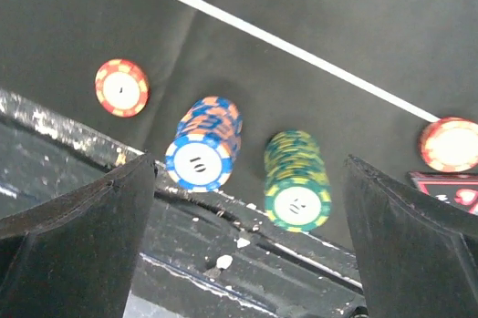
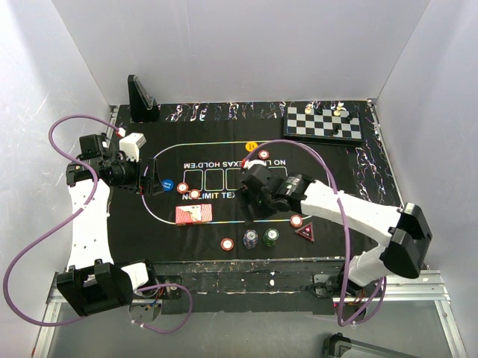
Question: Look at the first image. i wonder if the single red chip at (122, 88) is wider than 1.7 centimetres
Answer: Yes

